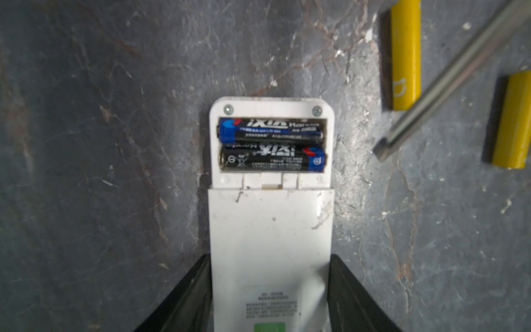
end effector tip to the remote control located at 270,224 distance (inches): 1
